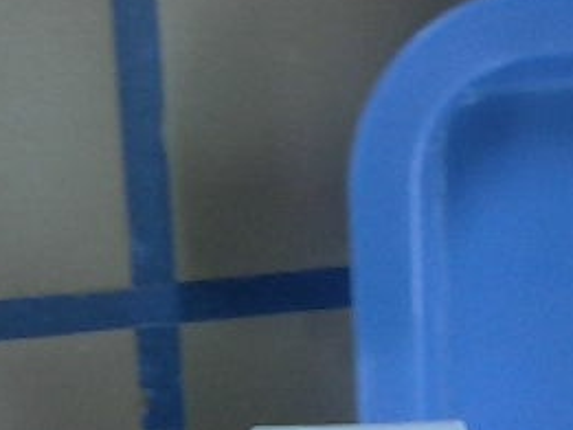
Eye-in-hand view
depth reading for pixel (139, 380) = 23.7cm
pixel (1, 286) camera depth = 22.9cm
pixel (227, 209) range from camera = 23.0cm
